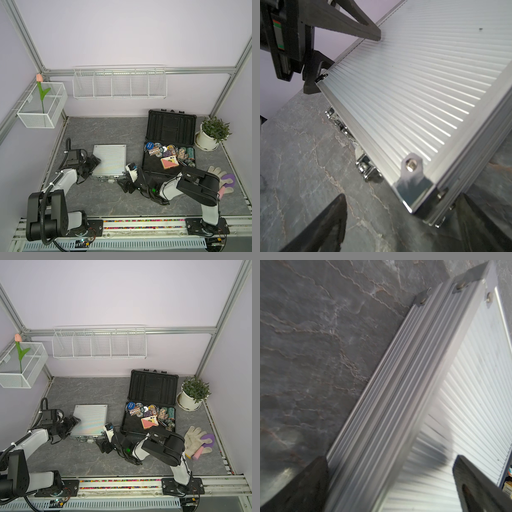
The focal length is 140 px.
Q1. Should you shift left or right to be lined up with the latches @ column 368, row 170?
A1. Left for the latches @ column 368, row 170.

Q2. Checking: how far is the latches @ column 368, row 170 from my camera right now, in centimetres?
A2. About 15.1 centimetres from the camera.

